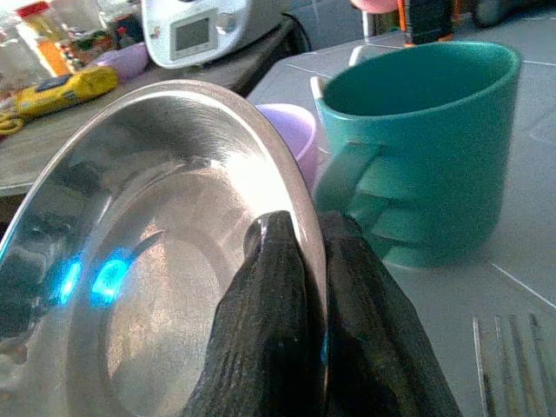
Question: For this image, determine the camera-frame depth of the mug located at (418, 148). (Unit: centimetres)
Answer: 12.4

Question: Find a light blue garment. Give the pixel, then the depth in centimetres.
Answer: Can't see any light blue garment

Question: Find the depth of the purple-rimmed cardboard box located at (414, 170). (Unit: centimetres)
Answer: Not found

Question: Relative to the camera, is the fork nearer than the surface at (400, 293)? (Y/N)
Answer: N

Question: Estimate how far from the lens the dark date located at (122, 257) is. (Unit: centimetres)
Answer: Not found

